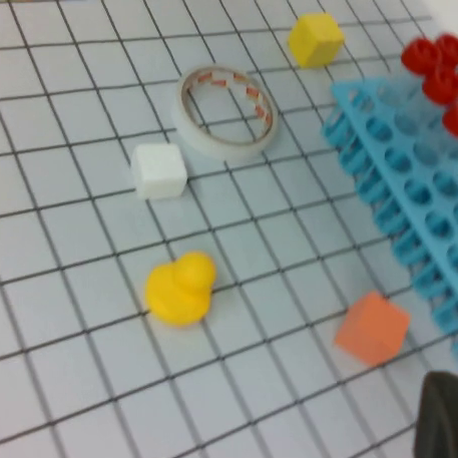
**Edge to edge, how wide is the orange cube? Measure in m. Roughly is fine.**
0.05

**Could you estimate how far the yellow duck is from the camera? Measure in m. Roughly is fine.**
0.41

